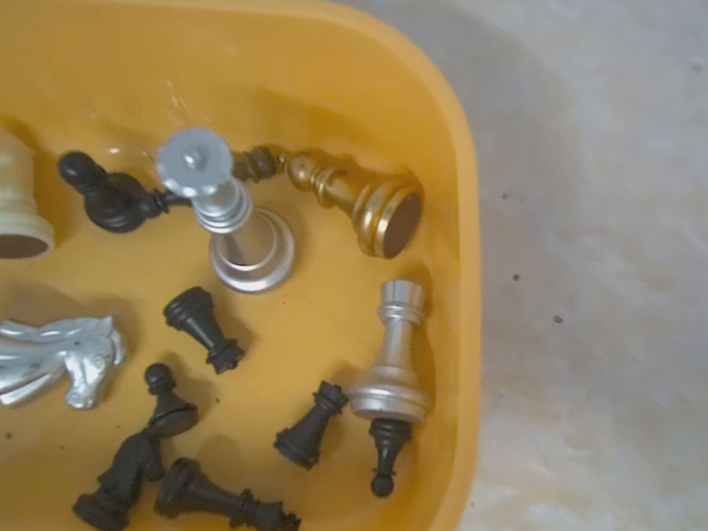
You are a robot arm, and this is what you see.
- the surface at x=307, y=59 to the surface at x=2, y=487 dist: 17.2 centimeters.
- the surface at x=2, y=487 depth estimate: 20.8 centimeters.
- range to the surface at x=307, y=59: 18.1 centimeters.
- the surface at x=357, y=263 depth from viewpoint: 21.4 centimeters.
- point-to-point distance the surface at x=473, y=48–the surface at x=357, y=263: 10.2 centimeters.
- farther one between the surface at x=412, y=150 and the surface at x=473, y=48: The surface at x=473, y=48.
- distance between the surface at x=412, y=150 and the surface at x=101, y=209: 11.2 centimeters.
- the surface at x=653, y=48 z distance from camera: 22.8 centimeters.
